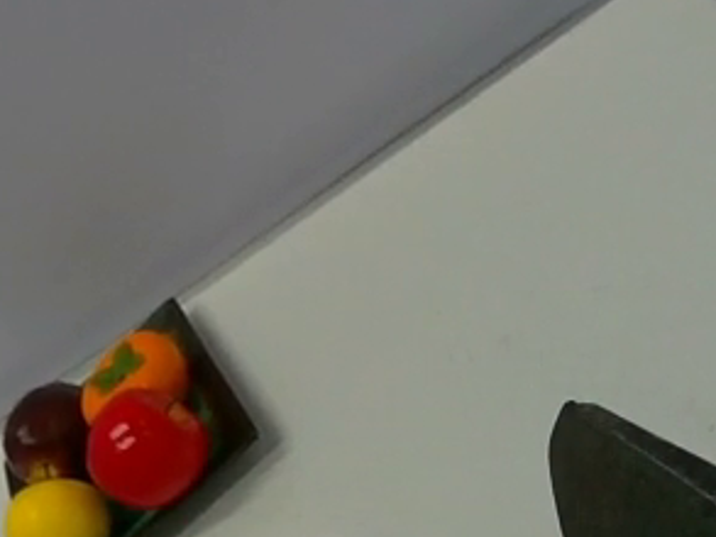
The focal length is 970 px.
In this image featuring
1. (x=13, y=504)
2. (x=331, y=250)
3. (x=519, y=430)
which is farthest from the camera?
(x=331, y=250)

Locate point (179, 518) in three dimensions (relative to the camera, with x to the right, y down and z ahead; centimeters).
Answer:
(-12.4, 17.4, 65.9)

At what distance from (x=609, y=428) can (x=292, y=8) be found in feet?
2.060

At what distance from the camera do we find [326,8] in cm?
72.3

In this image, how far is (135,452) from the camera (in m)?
0.603

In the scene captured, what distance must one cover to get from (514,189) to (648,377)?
0.629 ft

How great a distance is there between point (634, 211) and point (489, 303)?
104mm

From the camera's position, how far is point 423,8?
74.6 centimetres

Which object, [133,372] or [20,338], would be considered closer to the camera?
[133,372]

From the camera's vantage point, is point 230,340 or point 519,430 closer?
point 519,430

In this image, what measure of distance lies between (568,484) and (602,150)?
0.540 meters

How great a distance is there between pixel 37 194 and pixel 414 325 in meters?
0.328

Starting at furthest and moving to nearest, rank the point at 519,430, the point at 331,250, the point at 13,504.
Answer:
the point at 331,250 → the point at 13,504 → the point at 519,430

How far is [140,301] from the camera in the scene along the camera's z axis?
0.858 meters

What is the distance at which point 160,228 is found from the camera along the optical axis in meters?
0.811

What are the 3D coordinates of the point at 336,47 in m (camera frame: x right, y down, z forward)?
(-0.018, -0.170, 0.747)

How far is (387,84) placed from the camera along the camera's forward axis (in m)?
0.782

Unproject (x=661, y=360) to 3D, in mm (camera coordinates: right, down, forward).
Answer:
(162, 50, 537)

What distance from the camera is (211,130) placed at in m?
0.763

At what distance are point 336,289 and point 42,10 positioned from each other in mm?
290

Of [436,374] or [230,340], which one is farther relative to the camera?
[230,340]

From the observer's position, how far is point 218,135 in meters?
0.769

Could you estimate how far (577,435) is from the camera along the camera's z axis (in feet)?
0.458
